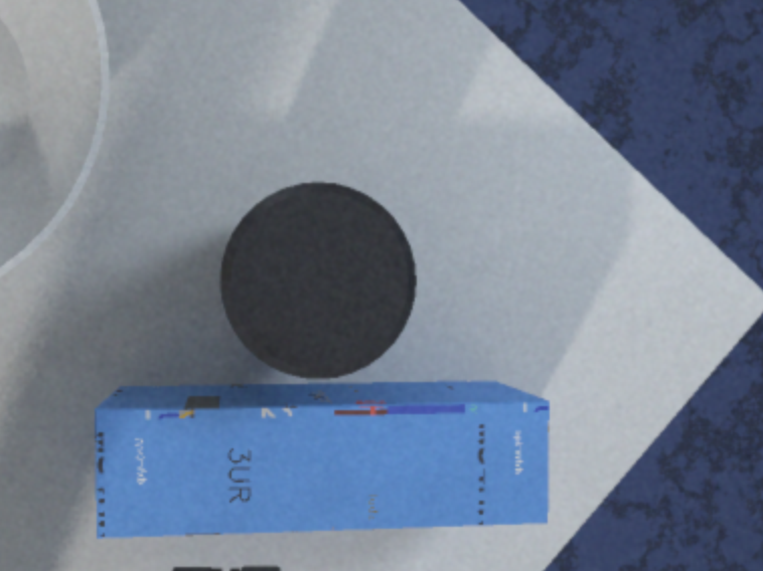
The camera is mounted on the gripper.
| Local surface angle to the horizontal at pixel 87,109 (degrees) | 53 |
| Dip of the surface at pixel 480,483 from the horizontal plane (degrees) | 0 |
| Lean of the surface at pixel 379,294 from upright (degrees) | 90 |
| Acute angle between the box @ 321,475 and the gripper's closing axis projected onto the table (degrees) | 0 |
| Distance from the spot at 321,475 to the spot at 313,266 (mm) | 94 |
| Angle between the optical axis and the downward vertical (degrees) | 11 |
